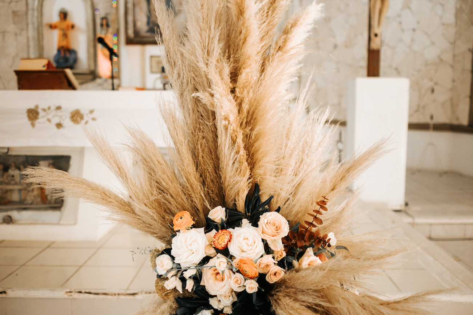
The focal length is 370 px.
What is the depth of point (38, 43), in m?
3.938
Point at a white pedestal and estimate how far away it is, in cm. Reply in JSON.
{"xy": [376, 124], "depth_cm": 274.7}
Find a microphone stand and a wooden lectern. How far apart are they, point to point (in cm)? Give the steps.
Microphone stand: pixel (110, 56), depth ≈ 241.6 cm
Wooden lectern: pixel (44, 76), depth ≈ 221.5 cm
Gap across the image ≈ 37.4 cm
Depth gap = 241.6 - 221.5 = 20.1 cm
Distance = √(gap across the image² + depth gap²) = √(37.4² + 20.1²) = 42.5 cm
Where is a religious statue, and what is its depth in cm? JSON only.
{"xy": [104, 50], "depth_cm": 362.4}
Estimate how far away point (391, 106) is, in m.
2.712
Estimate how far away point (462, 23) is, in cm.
441.5
